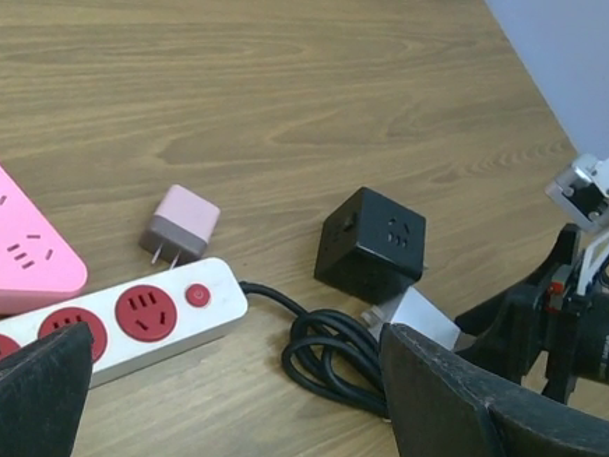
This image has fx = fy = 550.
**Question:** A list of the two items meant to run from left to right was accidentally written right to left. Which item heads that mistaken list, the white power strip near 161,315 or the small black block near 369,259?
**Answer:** the small black block

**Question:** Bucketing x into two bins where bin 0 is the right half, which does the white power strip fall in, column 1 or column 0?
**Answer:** column 1

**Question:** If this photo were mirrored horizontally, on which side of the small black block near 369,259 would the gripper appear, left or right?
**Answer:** right

